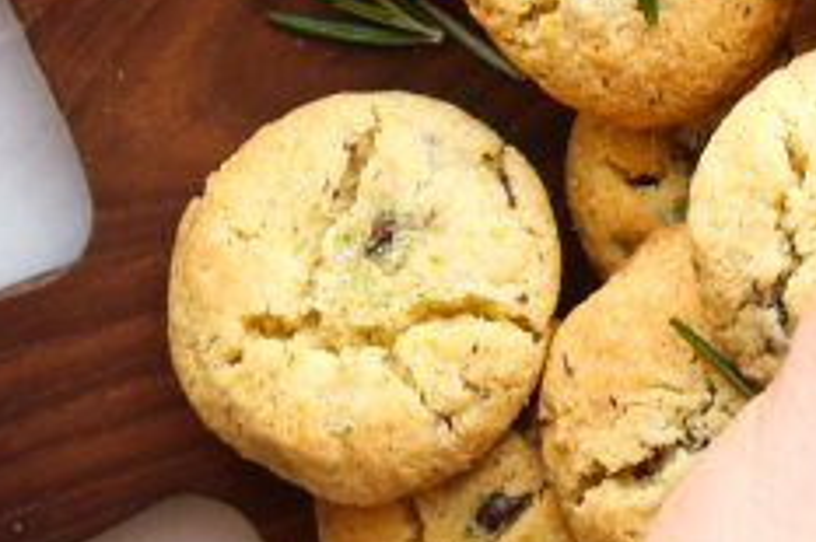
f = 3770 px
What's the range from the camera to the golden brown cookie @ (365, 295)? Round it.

Around 51 cm.

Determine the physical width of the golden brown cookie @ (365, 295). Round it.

Somewhere near 5 cm.

